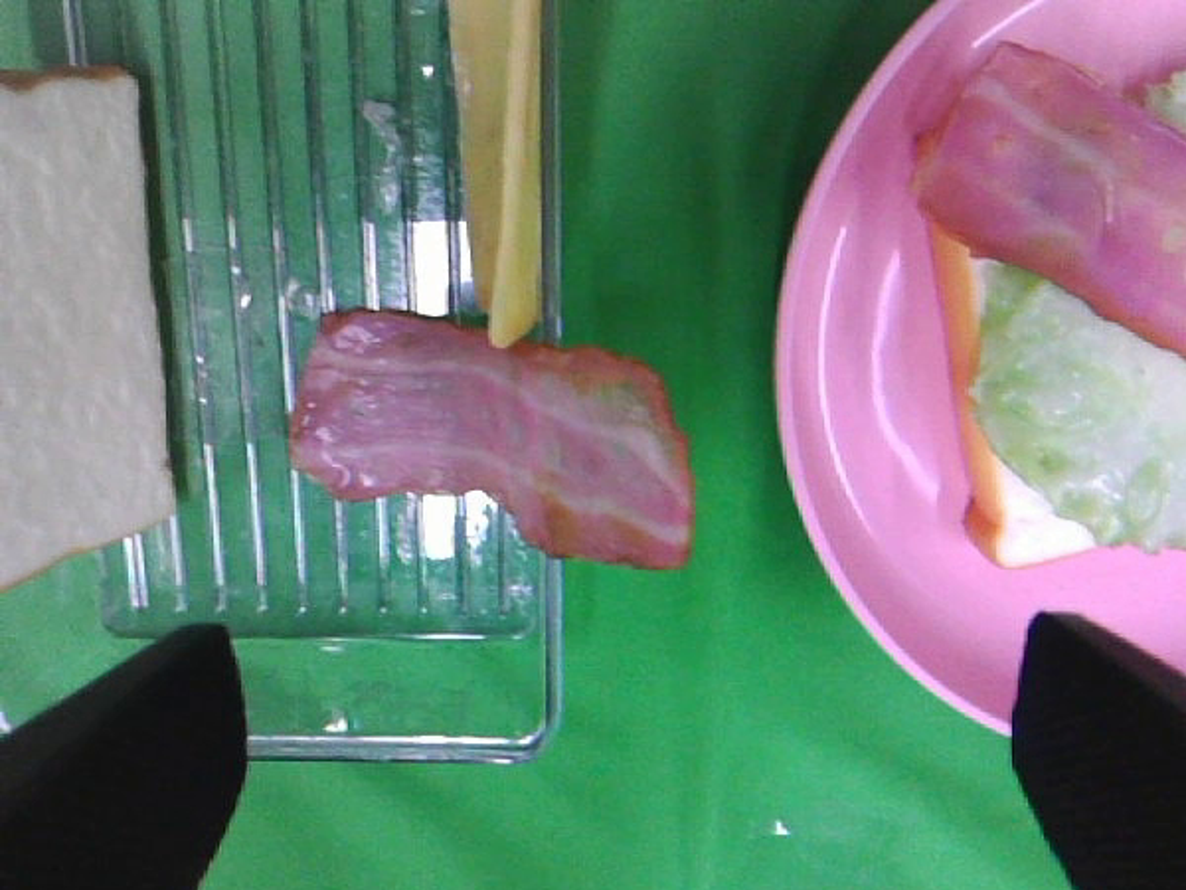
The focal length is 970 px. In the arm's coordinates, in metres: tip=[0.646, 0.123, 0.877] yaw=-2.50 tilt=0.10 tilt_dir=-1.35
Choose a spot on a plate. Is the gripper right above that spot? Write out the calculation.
Plate: at (866, 426)
Spot straight below the gripper: (607, 503)
Offset right in the image ~ 0.071 m
Offset up in the image ~ -0.003 m
Image right, in the arm's axes = (cos(yaw), sin(yaw)) = (cos(-2.50), sin(-2.50)) = (-0.801, -0.598)
Image up, in the arm's axes = (-sin(yaw), cos(yaw)) = (0.598, -0.801)
Move = offset right * image right + offset up * image up = 0.071 * (-0.801, -0.598) + (-0.003) * (0.598, -0.801) = (-0.059, -0.040) m
New position = tip + move = (0.646, 0.123) + (-0.059, -0.040) = (0.587, 0.083) m
Length of the move = sqrt((-0.059)**2 + (-0.040)**2) = 0.071 m
Lined up (within 0.02 m)? 0.071 >= 0.02, so no
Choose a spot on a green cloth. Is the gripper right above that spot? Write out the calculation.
Green cloth: at (748, 782)
Spot straight below the gripper: (607, 503)
Offset right in the image ~ 0.046 m
Offset up in the image ~ -0.112 m
Image right, in the arm's axes = (cos(yaw), sin(yaw)) = (cos(-2.50), sin(-2.50)) = (-0.801, -0.598)
Image up, in the arm's axes = (-sin(yaw), cos(yaw)) = (0.598, -0.801)
Move = offset right * image right + offset up * image up = 0.046 * (-0.801, -0.598) + (-0.112) * (0.598, -0.801) = (-0.104, 0.062) m
New position = tip + move = (0.646, 0.123) + (-0.104, 0.062) = (0.542, 0.185) m
Length of the move = sqrt((-0.104)**2 + 0.062**2) = 0.121 m
Lined up (within 0.02 m)? 0.121 >= 0.02, so no
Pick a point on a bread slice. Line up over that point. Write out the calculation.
Bread slice: at (85, 473)
Spot straight below the gripper: (607, 503)
Offset right in the image ~ -0.115 m
Offset up in the image ~ -0.009 m (measured in the arm's xy plane; from this camera angle, the point appears above the landing spot)
Image right, in the arm's axes = (cos(yaw), sin(yaw)) = (cos(-2.50), sin(-2.50)) = (-0.801, -0.598)
Image up, in the arm's axes = (-sin(yaw), cos(yaw)) = (0.598, -0.801)
Move = offset right * image right + offset up * image up = -0.115 * (-0.801, -0.598) + (-0.009) * (0.598, -0.801) = (0.087, 0.076) m
New position = tip + move = (0.646, 0.123) + (0.087, 0.076) = (0.733, 0.199) m
Length of the move = sqrt(0.087**2 + 0.076**2) = 0.116 m
Lined up before moving (within 0.02 m)? 0.116 >= 0.02, so no
